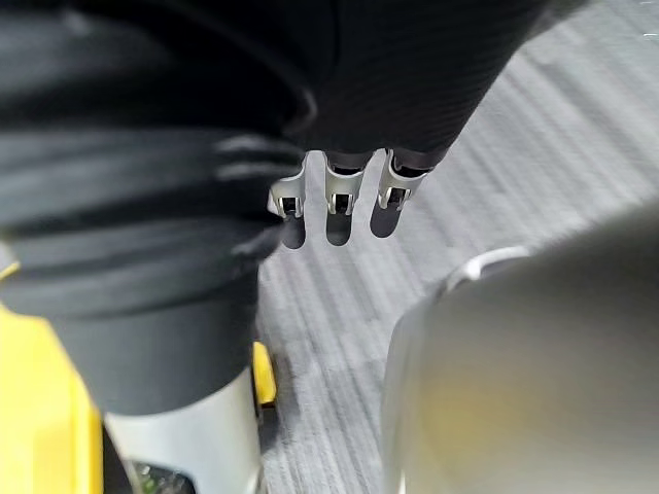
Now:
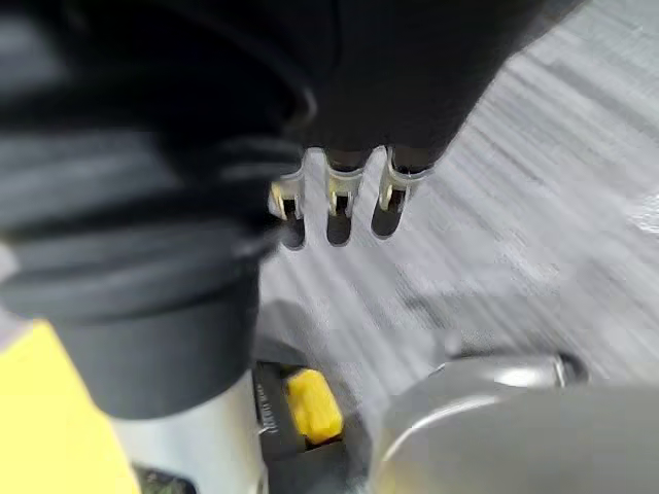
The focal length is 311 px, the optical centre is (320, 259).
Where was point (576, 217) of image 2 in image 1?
[532, 234]
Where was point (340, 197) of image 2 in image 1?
on the gripper
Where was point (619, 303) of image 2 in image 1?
hidden
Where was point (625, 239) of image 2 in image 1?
hidden
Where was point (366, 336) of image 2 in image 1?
[317, 322]
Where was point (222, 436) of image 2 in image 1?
on the gripper
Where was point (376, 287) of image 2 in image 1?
[334, 278]
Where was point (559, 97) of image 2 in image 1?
[546, 104]
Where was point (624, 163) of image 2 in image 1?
[596, 183]
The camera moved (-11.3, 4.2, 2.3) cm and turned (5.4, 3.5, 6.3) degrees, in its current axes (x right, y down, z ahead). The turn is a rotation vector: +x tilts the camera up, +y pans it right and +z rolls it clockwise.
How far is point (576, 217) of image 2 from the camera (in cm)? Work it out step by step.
Match in image 1: (532, 234)
Lens distortion: small
Corrected for the turn = (532, 234) rotated by (-5.4, -3.5, -6.3) degrees = (502, 243)
Disparity in x = 502 − 576 = -74 px
Pixels from centre = 502 − 320 = 182 px
Depth = (focal length × move right − pixels from centre × move ahead) ÷ disparity = (311 × (-11.3) − 182 × 2.3) ÷ (-74) = (-3514.3 − 418.6) ÷ (-74) = -3932.9 ÷ (-74) = 53.1 cm
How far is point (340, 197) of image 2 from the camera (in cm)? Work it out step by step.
Match in image 1: it moves with the camera, so can't triangulate
Estimated depth ≈ 14.4 cm
